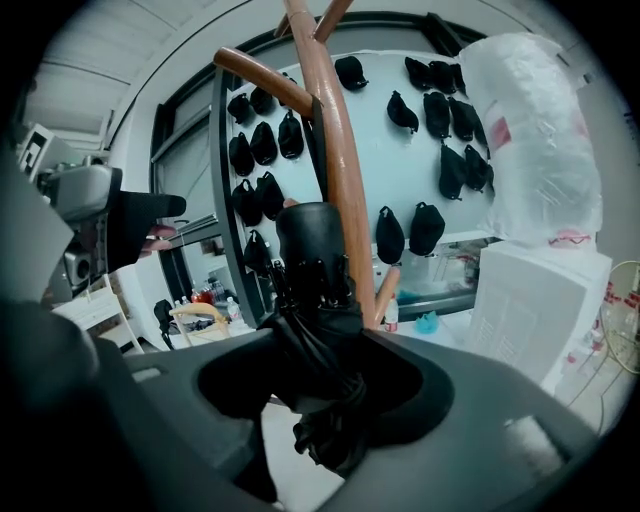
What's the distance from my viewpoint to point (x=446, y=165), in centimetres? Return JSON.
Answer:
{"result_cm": 52.4}
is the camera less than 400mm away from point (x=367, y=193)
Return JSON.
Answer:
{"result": false}
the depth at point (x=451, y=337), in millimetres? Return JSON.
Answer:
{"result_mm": 529}
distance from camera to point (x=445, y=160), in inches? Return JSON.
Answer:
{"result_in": 20.6}
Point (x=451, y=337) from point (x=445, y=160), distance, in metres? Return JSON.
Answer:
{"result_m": 0.843}
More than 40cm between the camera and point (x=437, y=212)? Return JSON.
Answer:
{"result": true}
